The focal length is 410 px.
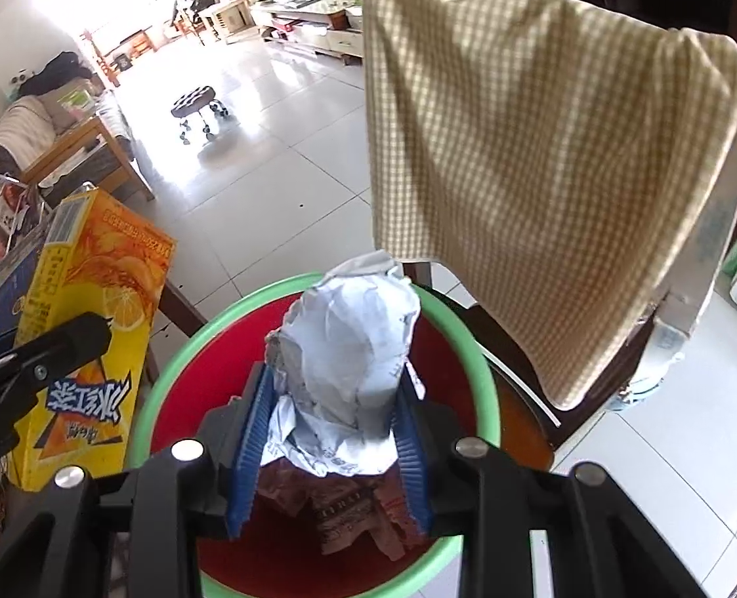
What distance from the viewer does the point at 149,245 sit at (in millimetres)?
164

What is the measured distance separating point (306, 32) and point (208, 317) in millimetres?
2268

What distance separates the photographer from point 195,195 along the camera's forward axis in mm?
1862

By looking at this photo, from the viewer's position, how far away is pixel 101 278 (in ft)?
0.464

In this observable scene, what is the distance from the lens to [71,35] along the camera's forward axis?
2.223 meters

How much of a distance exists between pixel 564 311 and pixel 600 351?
65 millimetres

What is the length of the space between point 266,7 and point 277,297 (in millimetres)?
3434

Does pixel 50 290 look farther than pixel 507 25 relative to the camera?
No

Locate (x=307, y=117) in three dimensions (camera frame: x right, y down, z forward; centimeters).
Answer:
(-32.3, -99.6, 204.8)

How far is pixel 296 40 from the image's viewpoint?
2624 mm

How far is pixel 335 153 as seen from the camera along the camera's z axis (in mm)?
1776

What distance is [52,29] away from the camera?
205.1cm

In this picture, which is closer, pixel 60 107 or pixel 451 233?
pixel 451 233

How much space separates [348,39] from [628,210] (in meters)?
2.451

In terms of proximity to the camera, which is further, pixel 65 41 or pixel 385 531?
pixel 65 41

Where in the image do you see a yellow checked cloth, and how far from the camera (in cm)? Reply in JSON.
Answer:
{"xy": [537, 162], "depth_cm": 31.9}

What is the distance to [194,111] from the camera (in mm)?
2148

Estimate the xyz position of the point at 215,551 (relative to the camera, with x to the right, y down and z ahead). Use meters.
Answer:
(-0.100, 0.178, 0.226)
